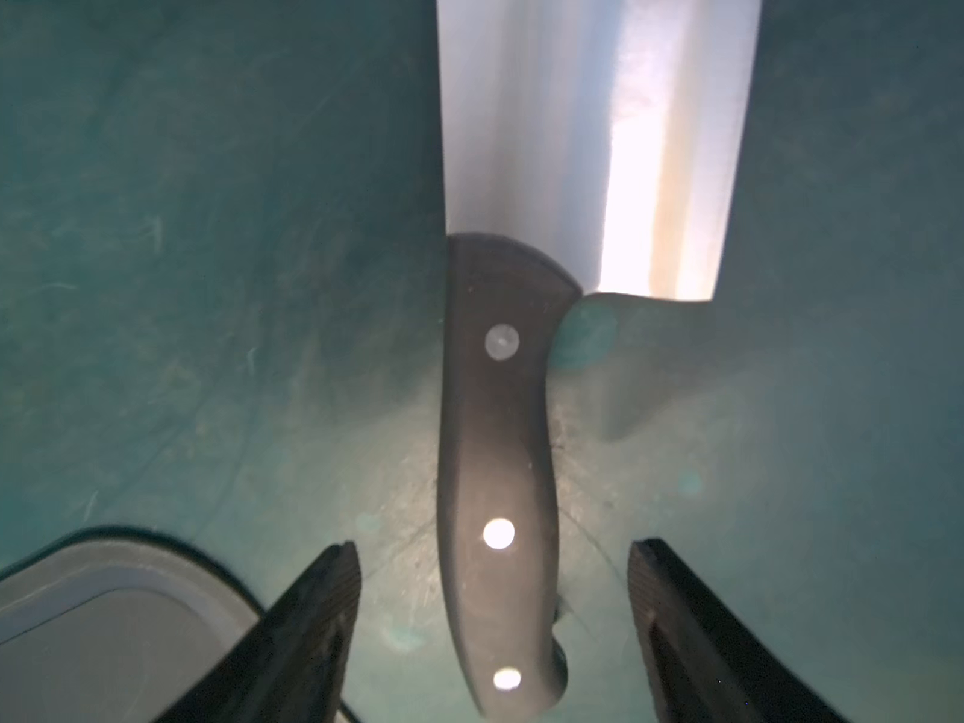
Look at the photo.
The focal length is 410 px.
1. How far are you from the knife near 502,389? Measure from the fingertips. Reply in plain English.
The knife near 502,389 sits 0.045 metres from the gripper's fingertips.
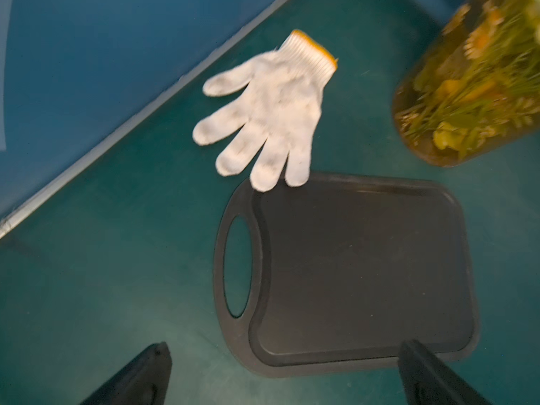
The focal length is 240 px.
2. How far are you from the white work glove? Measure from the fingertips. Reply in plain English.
The white work glove sits 0.237 metres from the gripper's fingertips.
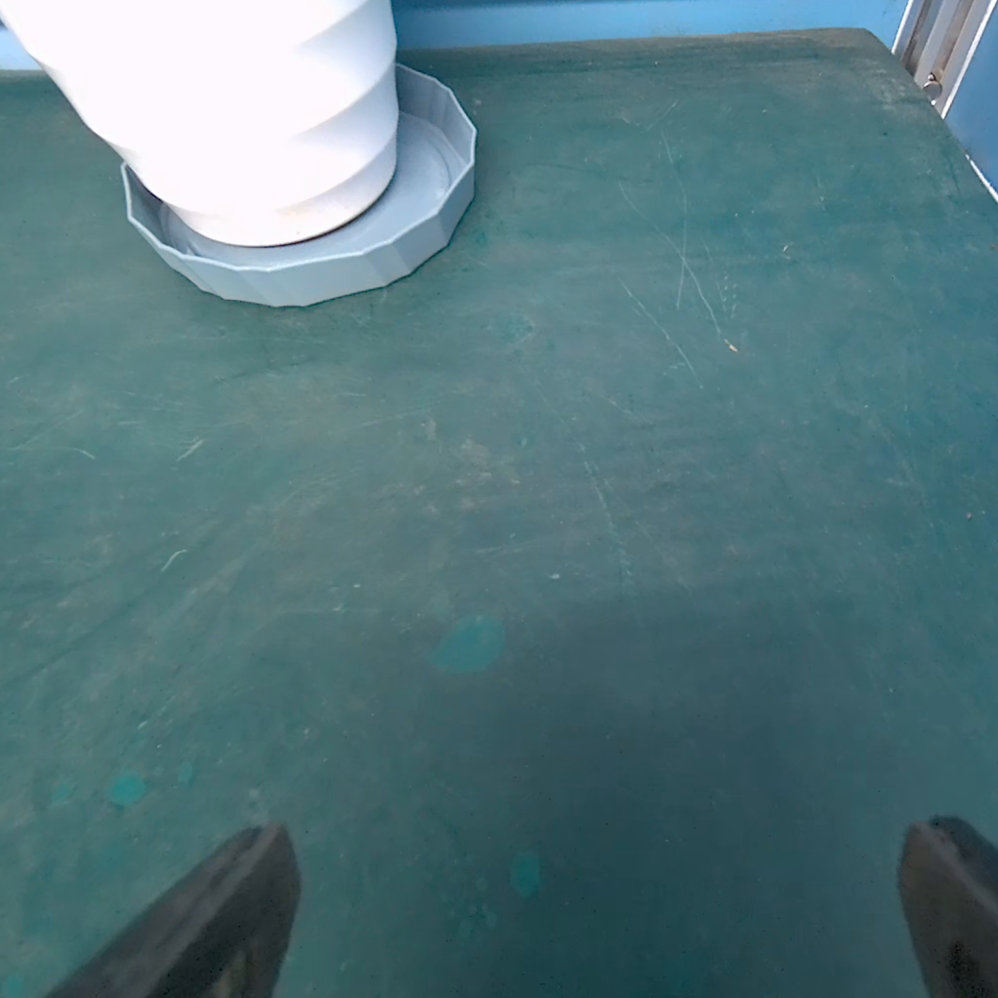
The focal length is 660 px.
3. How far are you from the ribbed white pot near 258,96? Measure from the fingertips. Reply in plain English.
The ribbed white pot near 258,96 sits 0.228 metres from the gripper's fingertips.
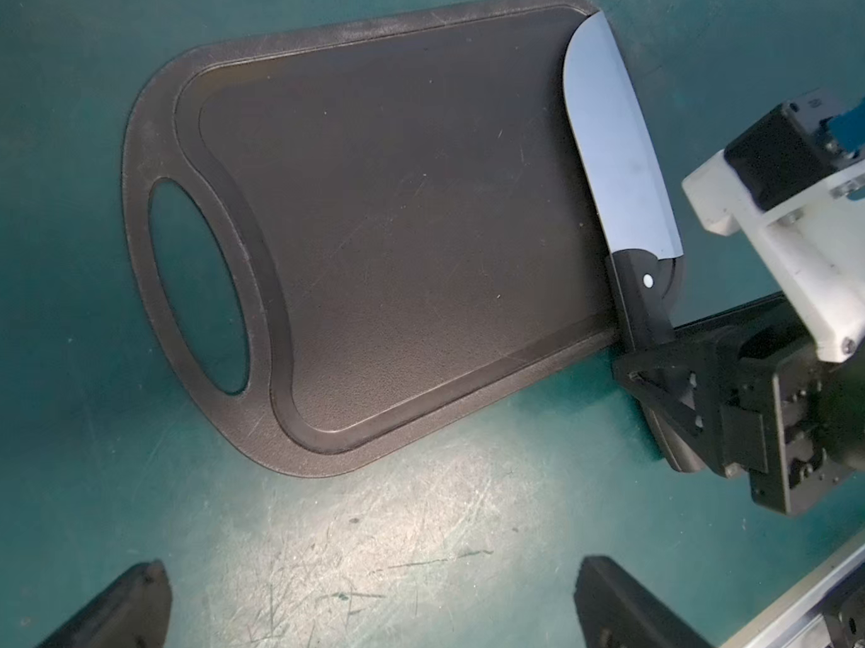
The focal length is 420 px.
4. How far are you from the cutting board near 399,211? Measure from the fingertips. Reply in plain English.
The cutting board near 399,211 sits 0.162 metres from the gripper's fingertips.
